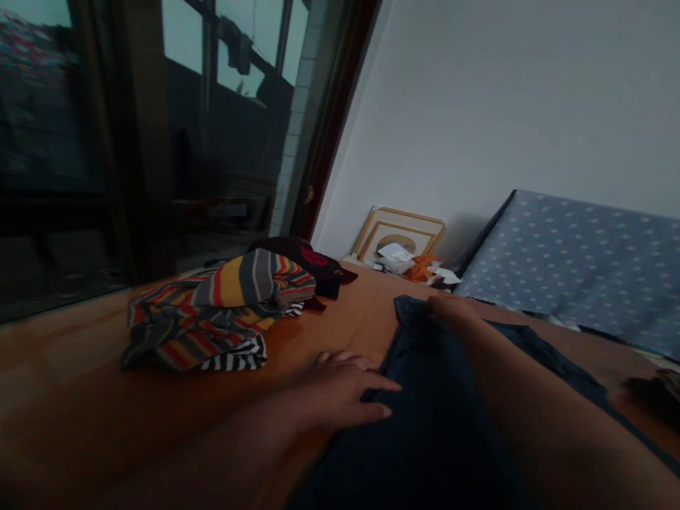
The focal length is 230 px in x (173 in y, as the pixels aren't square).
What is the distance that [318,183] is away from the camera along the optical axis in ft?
4.178

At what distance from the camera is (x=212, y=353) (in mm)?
284

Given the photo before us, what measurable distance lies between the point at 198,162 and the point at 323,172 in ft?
3.755

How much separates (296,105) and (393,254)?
1.153 metres

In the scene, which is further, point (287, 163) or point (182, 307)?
point (287, 163)

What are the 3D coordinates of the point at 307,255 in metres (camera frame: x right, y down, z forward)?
(-0.079, 0.001, 0.554)

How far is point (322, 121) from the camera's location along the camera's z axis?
45.46 inches

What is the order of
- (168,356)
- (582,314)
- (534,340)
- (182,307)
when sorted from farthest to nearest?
(582,314) > (534,340) > (182,307) > (168,356)

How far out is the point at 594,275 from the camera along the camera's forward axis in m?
1.116

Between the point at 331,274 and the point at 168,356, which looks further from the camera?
the point at 331,274

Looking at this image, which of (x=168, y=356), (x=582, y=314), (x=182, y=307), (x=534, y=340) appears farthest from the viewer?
(x=582, y=314)

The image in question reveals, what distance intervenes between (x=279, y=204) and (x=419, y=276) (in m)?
1.019

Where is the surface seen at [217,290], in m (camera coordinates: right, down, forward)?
(-0.182, 0.070, 0.329)

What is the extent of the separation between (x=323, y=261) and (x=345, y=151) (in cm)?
118.5

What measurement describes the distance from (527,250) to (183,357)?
1424mm

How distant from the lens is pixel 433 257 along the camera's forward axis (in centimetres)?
135.6

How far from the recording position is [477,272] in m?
1.222

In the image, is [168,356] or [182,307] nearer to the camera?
[168,356]

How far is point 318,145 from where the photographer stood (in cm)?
119.2

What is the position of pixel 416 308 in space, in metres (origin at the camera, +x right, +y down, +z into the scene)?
(0.198, 0.184, 0.579)

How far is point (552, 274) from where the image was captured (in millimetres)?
1148

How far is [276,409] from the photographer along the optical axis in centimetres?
22.5

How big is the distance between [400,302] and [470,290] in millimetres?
868
